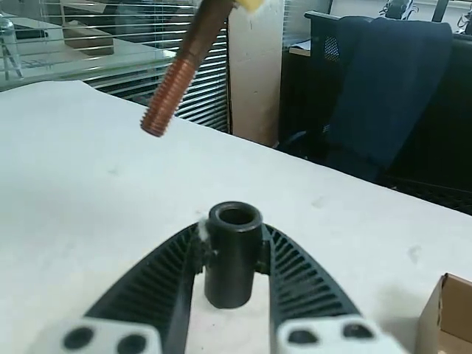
**Question:** Longest visible extent of the short black sleeve? Give it in inches.
**Answer:** 1.6

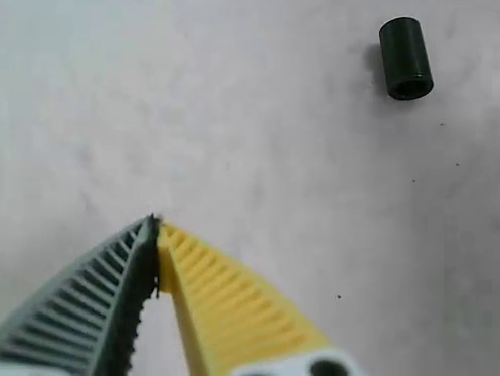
**Question:** Longest visible extent of the black cylindrical sleeve? Give it in inches.
**Answer:** 1.5

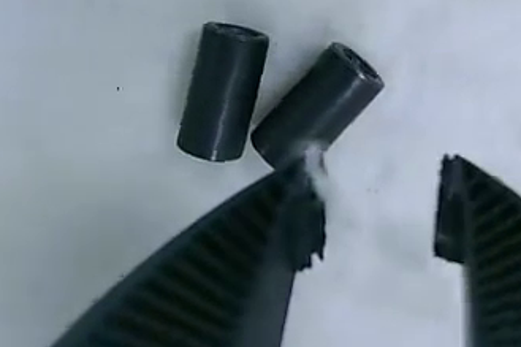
**Question:** Longest visible extent of the sleeve? Give it in inches.
**Answer:** 1.5

